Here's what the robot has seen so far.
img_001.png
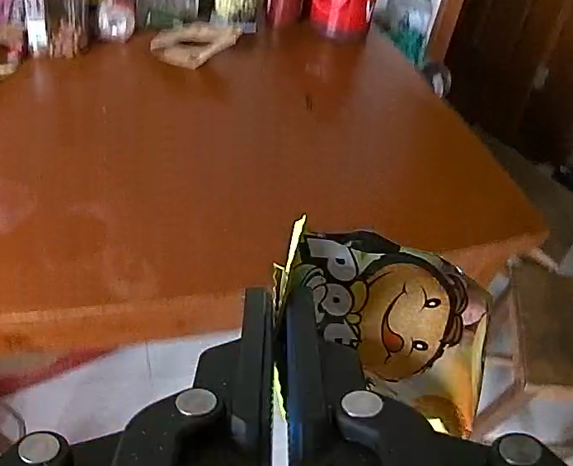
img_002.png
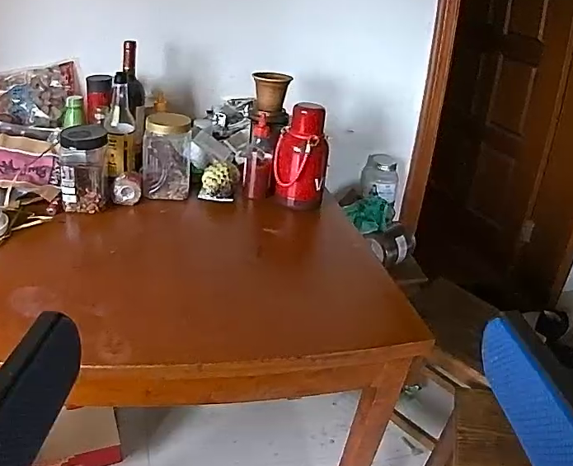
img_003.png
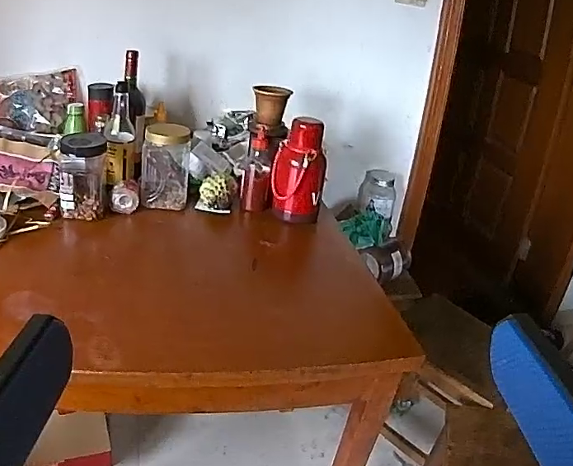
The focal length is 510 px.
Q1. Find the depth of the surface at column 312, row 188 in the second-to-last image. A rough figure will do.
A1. Approximately 982 mm.

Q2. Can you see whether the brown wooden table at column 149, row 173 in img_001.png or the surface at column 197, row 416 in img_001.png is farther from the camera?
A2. The brown wooden table at column 149, row 173 in img_001.png.

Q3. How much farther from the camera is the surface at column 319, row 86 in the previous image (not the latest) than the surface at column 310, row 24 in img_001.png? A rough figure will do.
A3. 497 mm.

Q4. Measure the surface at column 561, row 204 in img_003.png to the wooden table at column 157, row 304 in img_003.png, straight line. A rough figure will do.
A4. Approximately 1662 mm.

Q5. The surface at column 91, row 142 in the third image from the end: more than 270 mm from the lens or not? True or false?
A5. True.

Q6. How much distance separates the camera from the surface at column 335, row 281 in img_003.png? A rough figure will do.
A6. Approximately 837 mm.

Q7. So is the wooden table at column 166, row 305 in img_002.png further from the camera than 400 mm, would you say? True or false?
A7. True.

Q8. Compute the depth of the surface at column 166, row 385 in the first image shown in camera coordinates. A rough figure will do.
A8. Approximately 1069 mm.

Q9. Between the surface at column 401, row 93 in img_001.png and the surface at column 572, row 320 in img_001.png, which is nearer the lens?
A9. The surface at column 401, row 93 in img_001.png.

